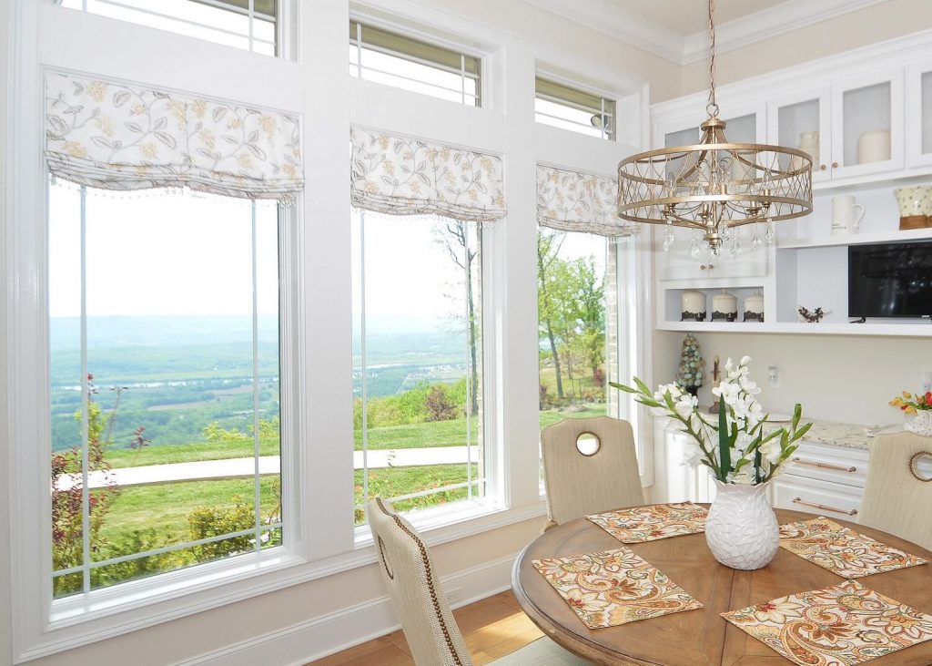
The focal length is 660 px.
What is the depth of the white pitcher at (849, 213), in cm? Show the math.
Edge pixels: (847, 195), (847, 234)
Real span ≈ 19.3 cm
Span in pixels = 234 - 195 = 39 px
Distance from the camera = focal length · real span / span in pixels = 660 · 19.3 / 39 = 326.6 cm
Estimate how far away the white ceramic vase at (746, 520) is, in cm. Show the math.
Edge pixels: (742, 484), (742, 570)
Real span ≈ 23.0 cm
Span in pixels = 570 - 484 = 86 px
Distance from the camera = focal length · real span / span in pixels = 660 · 23.0 / 86 = 176.5 cm
